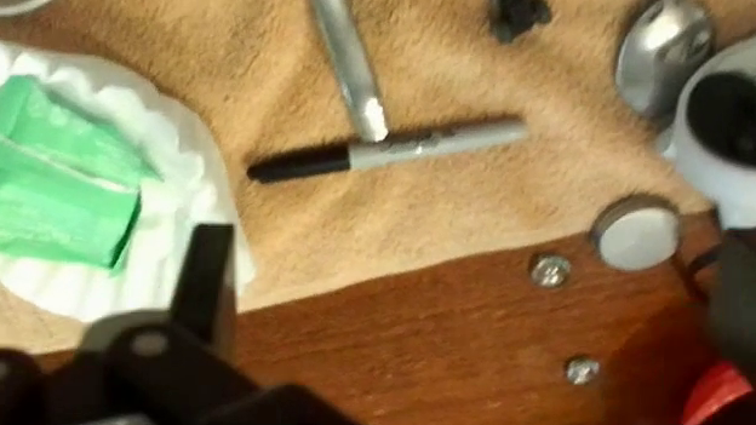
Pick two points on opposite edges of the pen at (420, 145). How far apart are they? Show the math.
Actual size ≈ 13.7 cm
Edge pixels: (247, 172), (527, 129)
Size in pixels = √((527 − 247)² + (172 − 129)²) = 283 px
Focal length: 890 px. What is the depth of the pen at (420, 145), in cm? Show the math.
Depth = focal length × actual size ÷ size in pixels = 890 × 13.7 ÷ 283 = 43.1 cm
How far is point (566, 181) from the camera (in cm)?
44.5
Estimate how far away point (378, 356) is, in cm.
51.8
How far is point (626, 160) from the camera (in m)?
0.44
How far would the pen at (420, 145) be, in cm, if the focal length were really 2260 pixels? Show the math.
Depth = focal length × actual size ÷ size in pixels = 2260 × 13.7 ÷ 283 = 109.4 cm
